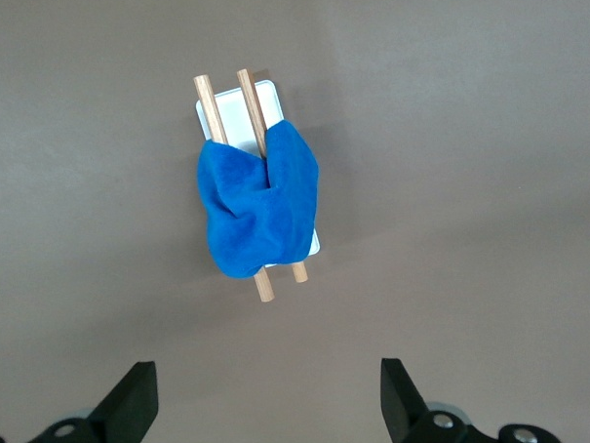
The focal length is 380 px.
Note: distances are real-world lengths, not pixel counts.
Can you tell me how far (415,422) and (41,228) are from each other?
55.8cm

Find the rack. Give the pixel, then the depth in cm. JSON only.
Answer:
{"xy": [252, 104], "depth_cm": 39.0}

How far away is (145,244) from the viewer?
20.57 inches

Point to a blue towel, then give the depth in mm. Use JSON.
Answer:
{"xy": [261, 204], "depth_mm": 340}

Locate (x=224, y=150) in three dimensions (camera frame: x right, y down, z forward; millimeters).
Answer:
(-68, -69, 367)

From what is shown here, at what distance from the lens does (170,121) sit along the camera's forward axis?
1.621ft

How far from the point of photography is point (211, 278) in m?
0.535

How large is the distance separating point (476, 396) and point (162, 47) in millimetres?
680

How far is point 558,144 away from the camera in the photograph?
0.518 m

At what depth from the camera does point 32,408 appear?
0.559 metres

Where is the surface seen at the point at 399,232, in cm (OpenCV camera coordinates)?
(14.7, 1.6, 53.3)

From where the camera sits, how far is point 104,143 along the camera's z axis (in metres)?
0.496

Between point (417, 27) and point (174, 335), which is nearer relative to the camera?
point (417, 27)

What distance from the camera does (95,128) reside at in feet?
1.614

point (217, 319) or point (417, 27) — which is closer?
point (417, 27)

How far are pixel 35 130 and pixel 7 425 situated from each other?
1.452ft

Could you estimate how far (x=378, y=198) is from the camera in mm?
523

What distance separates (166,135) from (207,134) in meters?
0.055
